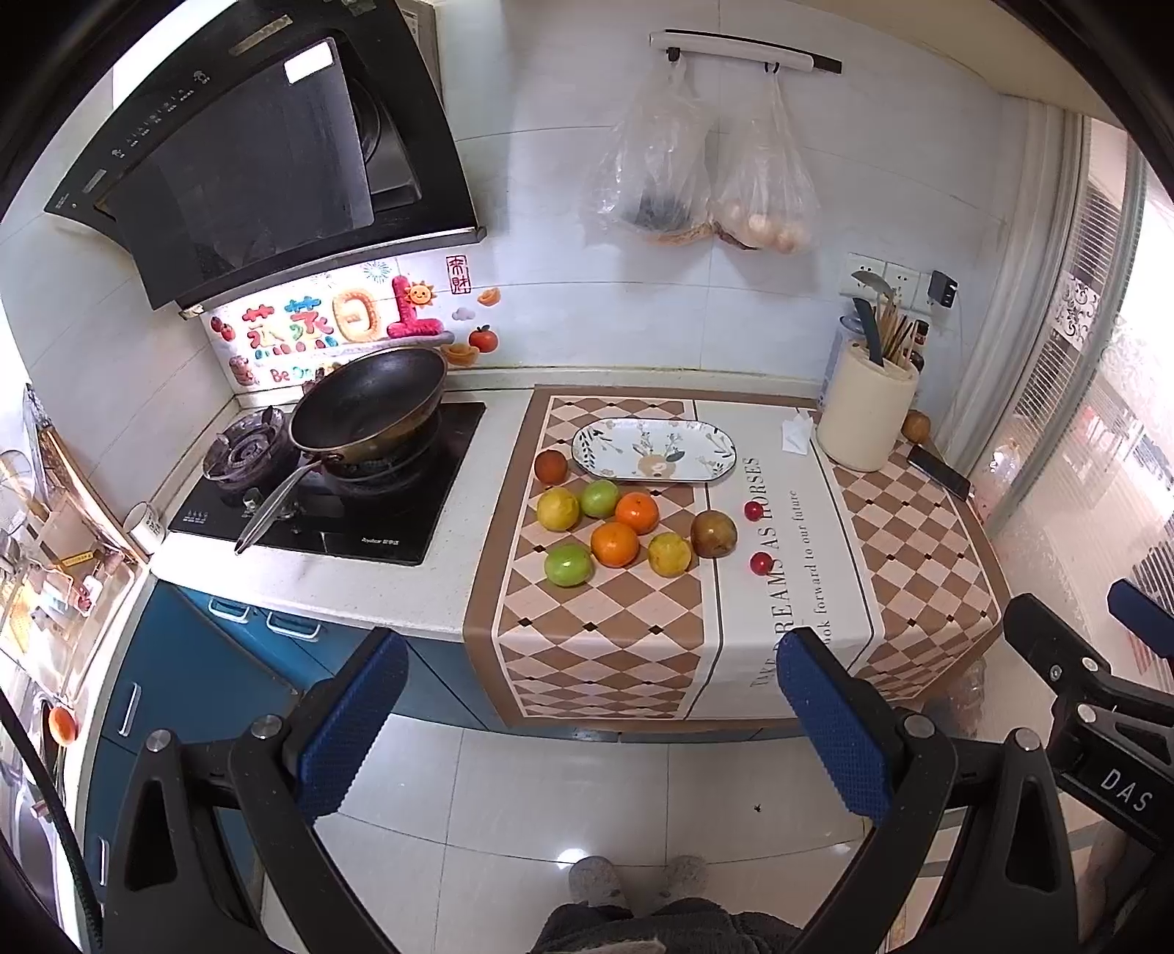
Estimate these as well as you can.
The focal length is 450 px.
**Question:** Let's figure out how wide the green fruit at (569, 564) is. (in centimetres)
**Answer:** 6.2 cm

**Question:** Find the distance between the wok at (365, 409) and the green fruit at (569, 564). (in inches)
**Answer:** 21.0 in

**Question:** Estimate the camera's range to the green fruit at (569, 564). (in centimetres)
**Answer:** 57.7 cm

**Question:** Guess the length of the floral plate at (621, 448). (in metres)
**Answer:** 0.280 m

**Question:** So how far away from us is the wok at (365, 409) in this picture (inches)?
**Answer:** 31.1 in

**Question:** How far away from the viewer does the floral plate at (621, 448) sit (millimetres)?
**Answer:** 777 mm

